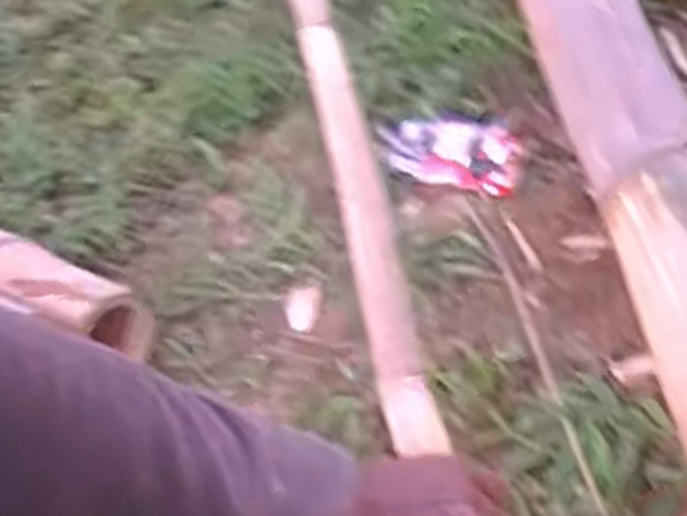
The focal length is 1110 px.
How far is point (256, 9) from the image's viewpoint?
1233 millimetres

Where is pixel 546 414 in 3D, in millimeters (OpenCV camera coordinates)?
(143, 110, 770)

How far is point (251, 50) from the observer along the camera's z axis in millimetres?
1195

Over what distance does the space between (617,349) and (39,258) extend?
467mm

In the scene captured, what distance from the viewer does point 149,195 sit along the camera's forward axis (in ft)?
3.648

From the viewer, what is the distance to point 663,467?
72.5cm

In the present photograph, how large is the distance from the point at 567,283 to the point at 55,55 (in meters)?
0.744

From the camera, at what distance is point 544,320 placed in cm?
85.7

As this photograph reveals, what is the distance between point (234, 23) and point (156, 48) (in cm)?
10.4

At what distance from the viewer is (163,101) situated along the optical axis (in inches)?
47.89

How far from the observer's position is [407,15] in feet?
3.843

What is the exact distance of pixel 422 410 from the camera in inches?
23.63

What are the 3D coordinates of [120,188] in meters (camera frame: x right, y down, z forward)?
(-0.219, -0.069, 1.129)

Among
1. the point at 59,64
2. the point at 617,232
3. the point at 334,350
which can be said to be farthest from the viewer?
the point at 59,64

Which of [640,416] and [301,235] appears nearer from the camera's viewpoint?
[640,416]

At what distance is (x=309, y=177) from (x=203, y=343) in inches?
7.91

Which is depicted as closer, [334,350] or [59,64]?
[334,350]

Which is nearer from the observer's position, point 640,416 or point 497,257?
point 640,416

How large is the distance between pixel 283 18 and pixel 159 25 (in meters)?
0.178

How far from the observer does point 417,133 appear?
104.3 cm

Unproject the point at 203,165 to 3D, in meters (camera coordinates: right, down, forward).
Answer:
(-0.136, -0.091, 1.112)

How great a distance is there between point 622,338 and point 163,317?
0.378m

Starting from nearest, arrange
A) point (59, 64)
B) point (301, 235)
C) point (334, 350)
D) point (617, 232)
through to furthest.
point (617, 232), point (334, 350), point (301, 235), point (59, 64)
